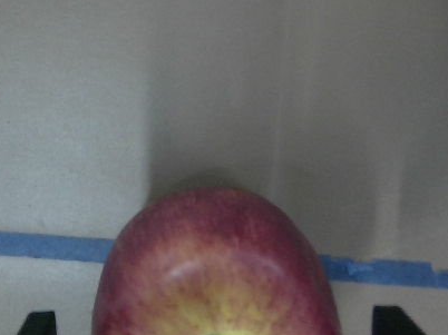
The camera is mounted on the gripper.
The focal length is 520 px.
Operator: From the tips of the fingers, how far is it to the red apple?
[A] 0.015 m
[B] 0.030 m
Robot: B
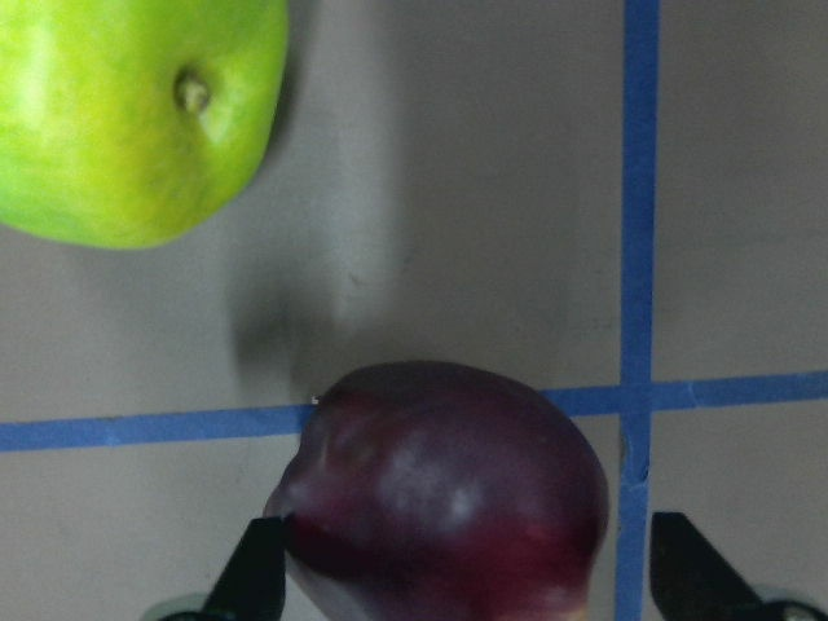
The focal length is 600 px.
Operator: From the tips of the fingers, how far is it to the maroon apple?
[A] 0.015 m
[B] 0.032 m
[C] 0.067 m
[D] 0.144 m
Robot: B
